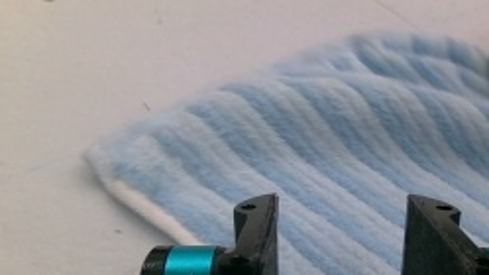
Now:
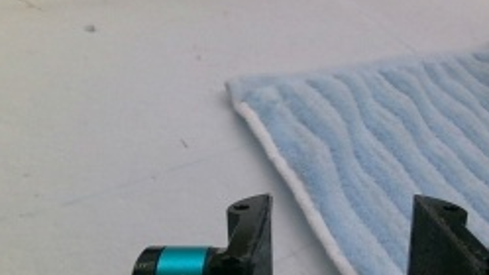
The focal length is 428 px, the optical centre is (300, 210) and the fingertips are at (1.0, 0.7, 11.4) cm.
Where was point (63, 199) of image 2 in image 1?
[28, 166]
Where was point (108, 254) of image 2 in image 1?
[75, 214]
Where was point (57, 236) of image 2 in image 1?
[23, 201]
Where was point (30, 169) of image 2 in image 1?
out of view
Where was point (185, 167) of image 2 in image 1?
[148, 130]
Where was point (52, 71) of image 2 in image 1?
[10, 43]
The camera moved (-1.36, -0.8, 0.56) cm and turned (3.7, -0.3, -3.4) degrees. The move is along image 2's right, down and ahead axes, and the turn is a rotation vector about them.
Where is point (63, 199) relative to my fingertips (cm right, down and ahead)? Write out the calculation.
In image 1: (28, 166)
Lens distortion: small
Corrected for the turn = (28, 166) rotated by (-3.7, 0.3, 3.4) degrees = (35, 178)
Disparity in x = 35 - 63 = -28 px
Pixels from centre = 35 - 300 = -265 px
Depth = (focal length · move right - pixels from centre · move ahead) / disparity = (428 · (-1.36) - (-265) · 0.56) / (-28) = (-582.08 - (-148.4)) / (-28) = -433.68 / (-28) = 15.5 cm
Right of the camera = (x - centre x) · depth / focal length = (63 - 300) · 15.5 / 428 = -8.6 cm
Down from the camera = (y - centre y) · depth / focal length = (199 - 210) · 15.5 / 428 = -0.4 cm
From the fingertips = (right, down, depth) - fingertips = (-8.6, -0.4, 15.5) - (1.0, 0.7, 11.4) = (-9.6, -1.1, 4.1) cm
Between the fingers? no
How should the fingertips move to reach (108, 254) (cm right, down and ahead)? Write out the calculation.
In image 1: (75, 214)
Lens distortion: small
Corrected for the turn = (75, 214) rotated by (-3.7, 0.3, 3.4) degrees = (77, 228)
Disparity in x = 77 - 108 = -31 px
Pixels from centre = 77 - 300 = -223 px
Depth = (focal length · move right - pixels from centre · move ahead) / disparity = (428 · (-1.36) - (-223) · 0.56) / (-31) = (-582.08 - (-124.88)) / (-31) = -457.2 / (-31) = 14.7 cm
Right of the camera = (x - centre x) · depth / focal length = (108 - 300) · 14.7 / 428 = -6.6 cm
Down from the camera = (y - centre y) · depth / focal length = (254 - 210) · 14.7 / 428 = 1.5 cm
From the fingertips = (right, down, depth) - fingertips = (-6.6, 1.5, 14.7) - (1.0, 0.7, 11.4) = (-7.6, 0.8, 3.3) cm
Between the fingers? no
